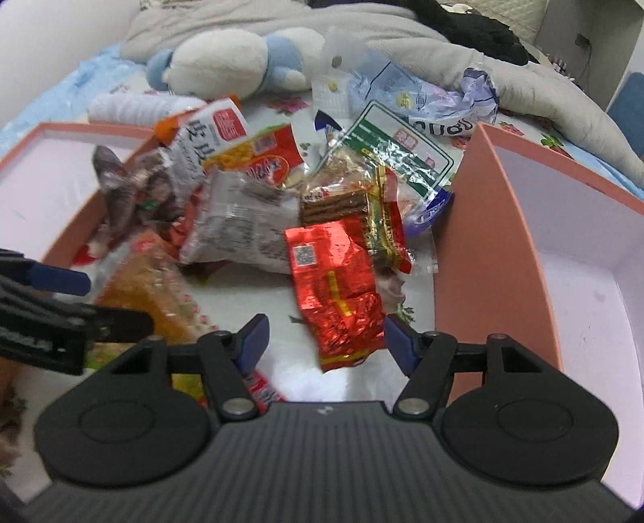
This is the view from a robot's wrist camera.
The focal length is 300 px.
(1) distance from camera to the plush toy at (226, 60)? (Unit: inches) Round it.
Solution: Around 11 inches.
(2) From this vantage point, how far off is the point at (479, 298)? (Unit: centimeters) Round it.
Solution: That's 15 centimeters.
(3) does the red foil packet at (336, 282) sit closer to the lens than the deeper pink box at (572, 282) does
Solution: Yes.
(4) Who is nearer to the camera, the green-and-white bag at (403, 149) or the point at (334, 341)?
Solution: Pretty sure it's the point at (334, 341).
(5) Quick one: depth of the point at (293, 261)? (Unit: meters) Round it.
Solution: Roughly 0.21 meters.
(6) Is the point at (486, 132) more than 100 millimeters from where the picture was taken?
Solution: Yes.
